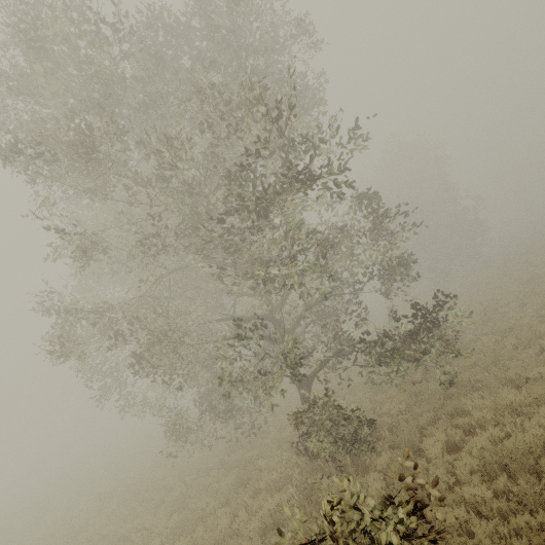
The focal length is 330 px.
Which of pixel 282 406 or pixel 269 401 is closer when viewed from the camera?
pixel 269 401

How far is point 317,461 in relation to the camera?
11205 millimetres

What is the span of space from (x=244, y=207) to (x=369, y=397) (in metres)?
11.4

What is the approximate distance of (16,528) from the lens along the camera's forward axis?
20.6m

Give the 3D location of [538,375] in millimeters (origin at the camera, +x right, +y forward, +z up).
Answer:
(7858, 9420, -3062)

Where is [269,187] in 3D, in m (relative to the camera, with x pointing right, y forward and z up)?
(-0.05, 7.24, 1.83)

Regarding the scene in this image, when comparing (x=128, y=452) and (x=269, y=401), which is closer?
(x=269, y=401)

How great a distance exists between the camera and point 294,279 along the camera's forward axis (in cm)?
793

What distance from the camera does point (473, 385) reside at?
1166cm

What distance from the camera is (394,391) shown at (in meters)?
13.3

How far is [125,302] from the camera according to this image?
13.5 meters

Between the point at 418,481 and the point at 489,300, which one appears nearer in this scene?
the point at 418,481

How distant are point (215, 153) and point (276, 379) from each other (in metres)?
6.14

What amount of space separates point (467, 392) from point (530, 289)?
1153 cm

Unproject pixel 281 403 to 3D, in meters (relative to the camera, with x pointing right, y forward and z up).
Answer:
(0.55, 19.72, -8.01)

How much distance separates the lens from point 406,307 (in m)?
32.4

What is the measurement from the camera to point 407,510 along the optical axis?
3.29 meters

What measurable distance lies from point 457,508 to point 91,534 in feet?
50.6

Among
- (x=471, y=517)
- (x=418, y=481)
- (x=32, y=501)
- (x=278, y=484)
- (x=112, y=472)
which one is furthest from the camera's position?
(x=32, y=501)

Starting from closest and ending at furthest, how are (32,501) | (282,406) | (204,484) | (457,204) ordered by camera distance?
(204,484) < (282,406) < (32,501) < (457,204)

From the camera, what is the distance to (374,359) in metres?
9.70
